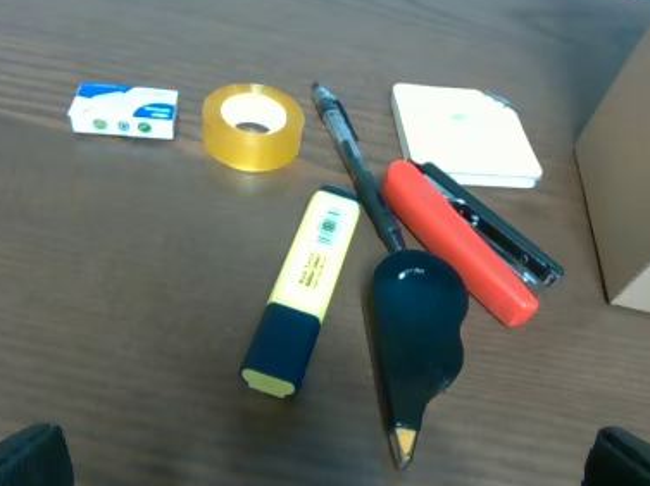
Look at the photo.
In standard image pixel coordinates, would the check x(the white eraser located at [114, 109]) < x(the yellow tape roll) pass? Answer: yes
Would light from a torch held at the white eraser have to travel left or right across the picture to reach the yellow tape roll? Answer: right
